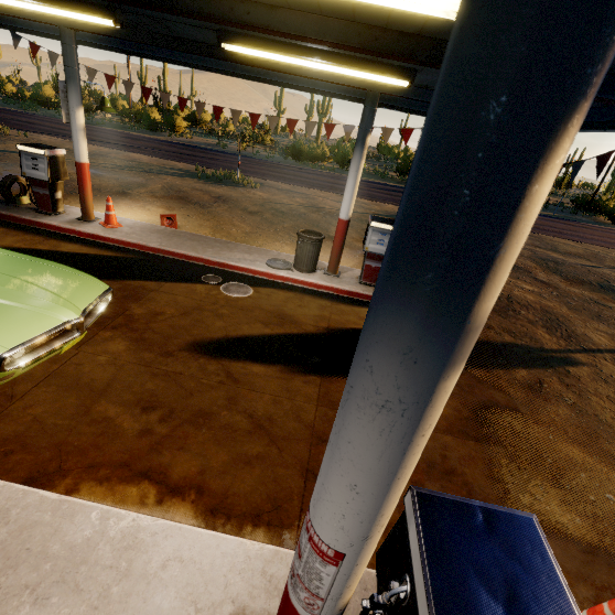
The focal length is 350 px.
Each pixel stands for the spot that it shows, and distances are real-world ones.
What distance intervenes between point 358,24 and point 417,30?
0.59 metres

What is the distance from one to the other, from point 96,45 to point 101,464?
10630 mm

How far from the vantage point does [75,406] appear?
4.08 metres

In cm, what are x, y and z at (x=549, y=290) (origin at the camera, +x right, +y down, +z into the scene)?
(752, -52, 1094)

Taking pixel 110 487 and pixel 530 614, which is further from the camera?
pixel 110 487

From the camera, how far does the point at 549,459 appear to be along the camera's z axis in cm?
480

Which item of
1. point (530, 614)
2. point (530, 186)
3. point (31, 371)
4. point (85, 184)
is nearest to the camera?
point (530, 186)

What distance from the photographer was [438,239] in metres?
0.71

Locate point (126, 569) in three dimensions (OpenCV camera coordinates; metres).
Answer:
(-1.36, 1.96, 2.61)

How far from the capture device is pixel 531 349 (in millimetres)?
7431

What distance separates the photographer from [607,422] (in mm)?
5688

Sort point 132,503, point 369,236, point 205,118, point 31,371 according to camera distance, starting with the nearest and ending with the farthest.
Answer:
point 132,503 → point 31,371 → point 369,236 → point 205,118

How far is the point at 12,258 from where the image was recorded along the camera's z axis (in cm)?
487

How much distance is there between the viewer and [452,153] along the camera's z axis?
0.65m

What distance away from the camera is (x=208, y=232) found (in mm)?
10320

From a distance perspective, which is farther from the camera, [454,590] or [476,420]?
[476,420]

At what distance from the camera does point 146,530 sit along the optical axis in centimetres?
287

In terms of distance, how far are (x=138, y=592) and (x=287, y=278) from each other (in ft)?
20.8

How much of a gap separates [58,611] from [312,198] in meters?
15.4

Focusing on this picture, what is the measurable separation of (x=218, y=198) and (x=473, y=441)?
12015 millimetres

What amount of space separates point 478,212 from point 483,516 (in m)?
1.81

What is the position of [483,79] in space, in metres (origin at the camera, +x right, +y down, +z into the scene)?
(0.29, -0.38, 0.60)

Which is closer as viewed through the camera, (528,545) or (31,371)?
(528,545)
